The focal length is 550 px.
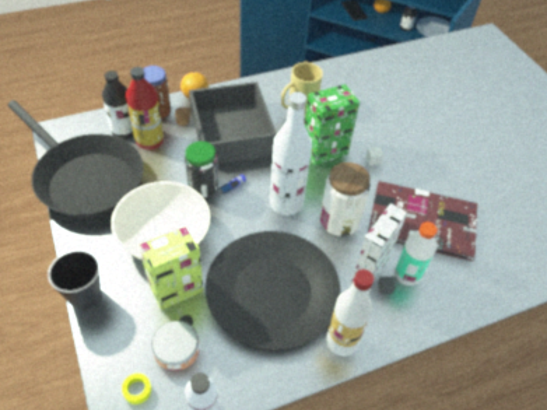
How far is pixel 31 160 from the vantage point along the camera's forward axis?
7.986 ft

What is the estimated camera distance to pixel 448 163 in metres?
1.334

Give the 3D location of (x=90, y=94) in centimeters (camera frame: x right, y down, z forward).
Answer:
(-91.4, -55.1, 272.8)

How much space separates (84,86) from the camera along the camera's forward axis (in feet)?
9.072

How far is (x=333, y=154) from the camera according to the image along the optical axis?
1.308 metres

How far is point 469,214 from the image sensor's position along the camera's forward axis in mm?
1217

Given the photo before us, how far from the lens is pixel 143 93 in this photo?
1194 mm

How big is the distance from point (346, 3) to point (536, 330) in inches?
61.18

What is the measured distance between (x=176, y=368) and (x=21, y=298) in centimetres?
129.0

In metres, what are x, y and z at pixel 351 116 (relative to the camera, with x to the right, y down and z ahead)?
(0.176, -0.198, 1.231)

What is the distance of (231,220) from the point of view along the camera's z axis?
1.192 m

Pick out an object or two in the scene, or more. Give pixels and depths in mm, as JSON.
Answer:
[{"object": "bottle", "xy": [291, 160], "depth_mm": 1072}, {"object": "bin", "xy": [234, 121], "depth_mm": 1386}]

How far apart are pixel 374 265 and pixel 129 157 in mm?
621

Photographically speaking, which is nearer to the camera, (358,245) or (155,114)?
(358,245)

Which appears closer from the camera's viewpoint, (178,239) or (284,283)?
(178,239)

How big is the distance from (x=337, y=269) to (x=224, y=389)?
338 millimetres

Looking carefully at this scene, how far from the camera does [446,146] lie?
137.0 cm

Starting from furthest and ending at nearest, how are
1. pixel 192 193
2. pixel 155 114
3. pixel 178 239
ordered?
1. pixel 155 114
2. pixel 192 193
3. pixel 178 239
